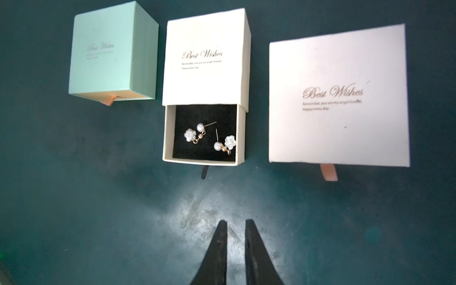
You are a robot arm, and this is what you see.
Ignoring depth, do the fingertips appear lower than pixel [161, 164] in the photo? Yes.
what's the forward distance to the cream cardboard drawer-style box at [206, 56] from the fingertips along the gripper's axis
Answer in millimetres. The approach depth from the fingertips to the cream cardboard drawer-style box at [206, 56] is about 107 millimetres.
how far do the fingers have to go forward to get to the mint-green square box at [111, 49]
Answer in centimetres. The approach depth from the fingertips to the mint-green square box at [111, 49] is about 14.3 centimetres.
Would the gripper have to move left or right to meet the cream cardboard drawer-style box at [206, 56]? Relative to the gripper, the cream cardboard drawer-style box at [206, 56] is on the left.
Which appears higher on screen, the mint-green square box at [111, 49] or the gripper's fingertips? In the image, the mint-green square box at [111, 49] appears higher than the gripper's fingertips.
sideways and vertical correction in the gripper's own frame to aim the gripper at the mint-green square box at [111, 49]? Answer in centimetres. In gripper coordinates, pointing the fingers straight at the mint-green square box at [111, 49] calls for a shift of 14.0 centimetres to the left and 9.4 centimetres up.
